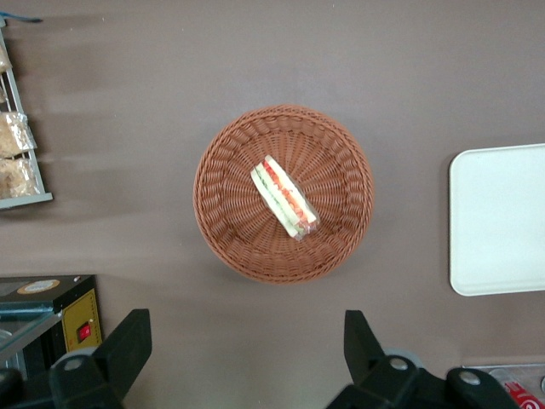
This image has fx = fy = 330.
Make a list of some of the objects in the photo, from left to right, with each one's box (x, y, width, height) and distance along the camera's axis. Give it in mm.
plastic wrapped bread: [0, 112, 36, 46], 557 mm
plastic wrapped bread: [0, 158, 40, 41], 570 mm
brown wicker basket: [193, 105, 181, 179], 566 mm
wrapped sandwich: [250, 155, 69, 85], 501 mm
white plastic tray: [450, 143, 95, 153], 580 mm

